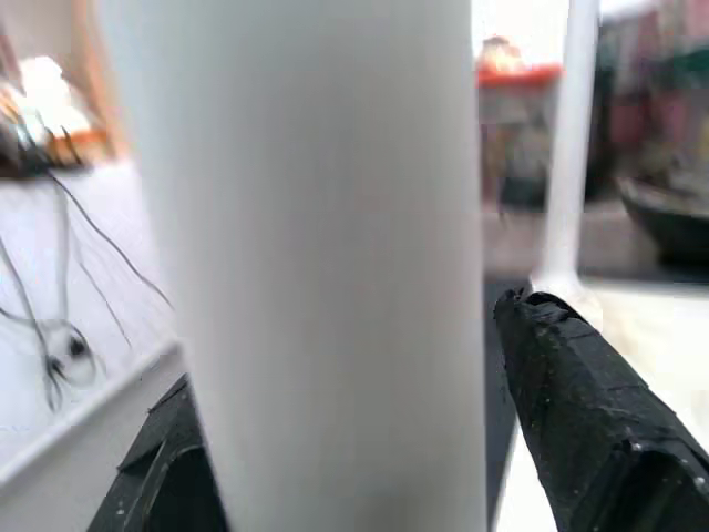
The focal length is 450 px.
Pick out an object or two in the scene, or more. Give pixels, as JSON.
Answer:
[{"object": "leg", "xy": [320, 266]}]

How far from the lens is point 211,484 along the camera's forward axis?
0.06 m

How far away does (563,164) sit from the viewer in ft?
1.47

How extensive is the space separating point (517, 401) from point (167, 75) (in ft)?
0.27

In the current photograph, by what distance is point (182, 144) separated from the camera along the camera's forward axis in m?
0.07

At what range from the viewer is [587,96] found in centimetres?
42.5

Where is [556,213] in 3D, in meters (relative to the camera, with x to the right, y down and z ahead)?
(0.205, -0.049, 0.465)

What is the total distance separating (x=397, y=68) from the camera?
0.07 meters

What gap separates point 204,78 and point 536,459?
83mm

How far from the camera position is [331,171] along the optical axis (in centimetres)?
6.7

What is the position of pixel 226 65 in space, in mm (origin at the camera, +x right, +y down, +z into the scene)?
(-20, -29, 66)

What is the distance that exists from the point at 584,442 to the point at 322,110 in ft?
0.20

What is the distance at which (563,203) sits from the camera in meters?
0.46

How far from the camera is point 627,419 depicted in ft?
0.20

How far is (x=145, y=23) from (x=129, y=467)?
65mm
